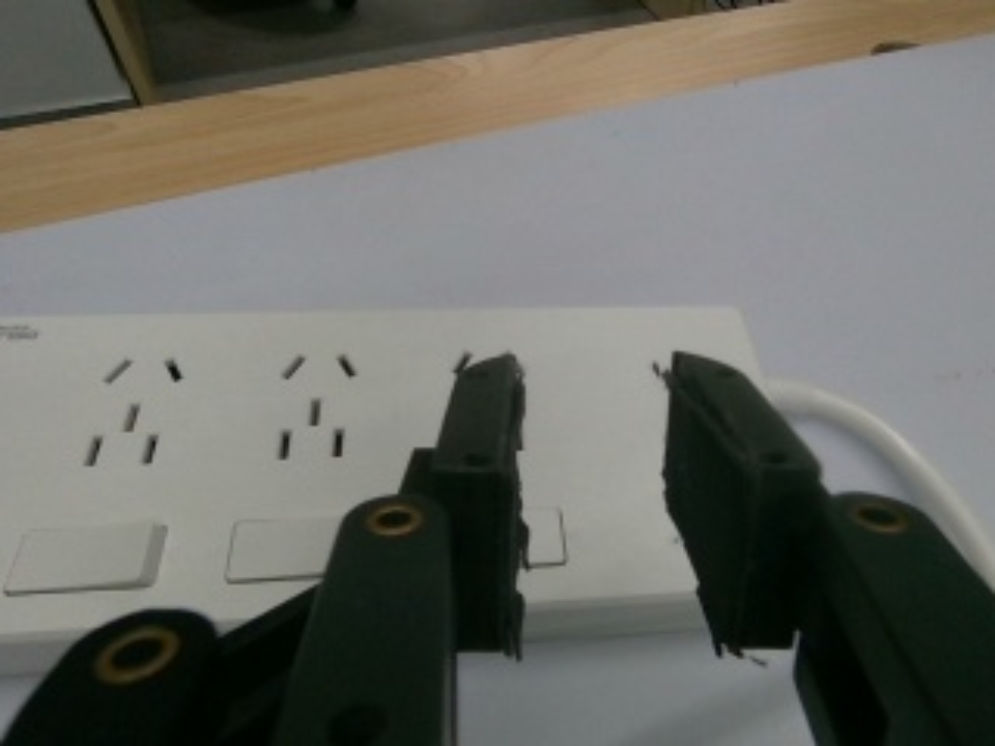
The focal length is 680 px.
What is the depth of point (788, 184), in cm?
27.9
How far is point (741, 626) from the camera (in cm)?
7.9
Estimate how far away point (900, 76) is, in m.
0.337
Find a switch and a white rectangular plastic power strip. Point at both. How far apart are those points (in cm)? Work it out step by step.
Switch: at (88, 557), depth ≈ 14.3 cm
White rectangular plastic power strip: at (144, 458), depth ≈ 15.9 cm
Offset in the image plane ≈ 1.9 cm
Depth offset = 15.9 − 14.3 = 1.6 cm
Distance = √(offset in the image plane² + depth offset²) = √(1.9² + 1.6²) = 2.5 cm
